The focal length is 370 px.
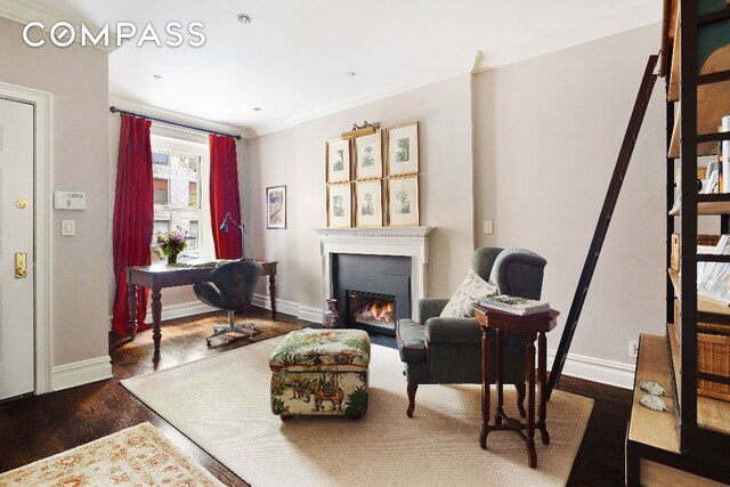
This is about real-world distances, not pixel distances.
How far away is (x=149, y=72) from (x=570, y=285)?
420cm

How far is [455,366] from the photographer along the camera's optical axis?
2.18 m

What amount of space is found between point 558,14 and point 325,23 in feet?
5.50

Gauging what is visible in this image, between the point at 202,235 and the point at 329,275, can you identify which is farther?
the point at 202,235

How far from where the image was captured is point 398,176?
3.84 metres

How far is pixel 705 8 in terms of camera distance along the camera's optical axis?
125 cm

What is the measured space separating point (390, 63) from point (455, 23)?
0.79 meters

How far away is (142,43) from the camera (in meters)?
3.02

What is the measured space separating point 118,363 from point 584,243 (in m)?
4.04

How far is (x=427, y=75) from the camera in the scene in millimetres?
3578

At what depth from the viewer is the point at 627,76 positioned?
105 inches

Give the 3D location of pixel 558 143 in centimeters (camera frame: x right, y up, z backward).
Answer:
(153, 79, -295)

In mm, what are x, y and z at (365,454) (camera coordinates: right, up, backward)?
(3, -1082, -1917)

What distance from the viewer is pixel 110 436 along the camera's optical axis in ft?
6.90

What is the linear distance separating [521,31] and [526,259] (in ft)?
6.31

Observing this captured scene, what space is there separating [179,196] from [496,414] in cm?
475

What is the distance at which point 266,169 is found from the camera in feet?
18.0

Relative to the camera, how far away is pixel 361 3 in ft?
8.30

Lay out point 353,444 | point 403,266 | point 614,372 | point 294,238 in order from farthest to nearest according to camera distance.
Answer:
point 294,238 → point 403,266 → point 614,372 → point 353,444

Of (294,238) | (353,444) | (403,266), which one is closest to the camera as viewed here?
(353,444)

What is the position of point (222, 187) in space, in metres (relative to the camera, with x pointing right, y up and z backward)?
(-2.00, 0.79, -5.27)

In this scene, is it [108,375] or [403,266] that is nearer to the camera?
[108,375]

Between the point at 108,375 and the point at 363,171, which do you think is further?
the point at 363,171
